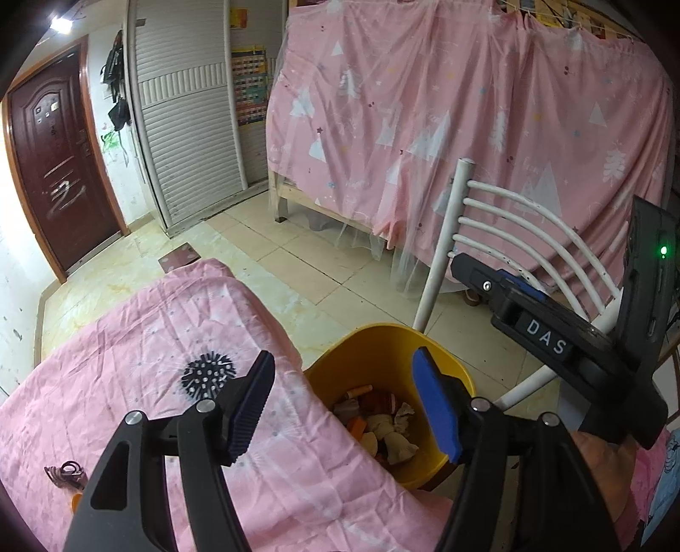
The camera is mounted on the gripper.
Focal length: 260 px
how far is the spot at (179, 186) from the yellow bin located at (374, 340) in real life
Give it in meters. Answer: It comes to 1.905 meters.
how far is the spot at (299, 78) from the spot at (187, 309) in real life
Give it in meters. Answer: It comes to 1.435 meters.
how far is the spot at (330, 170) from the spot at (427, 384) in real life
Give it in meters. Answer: It comes to 1.313 meters.
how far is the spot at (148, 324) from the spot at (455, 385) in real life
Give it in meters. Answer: It comes to 0.294 meters.
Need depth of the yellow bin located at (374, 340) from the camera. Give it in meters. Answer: Roughly 0.398 meters from the viewpoint.
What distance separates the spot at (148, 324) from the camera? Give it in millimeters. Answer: Estimated at 231 millimeters.
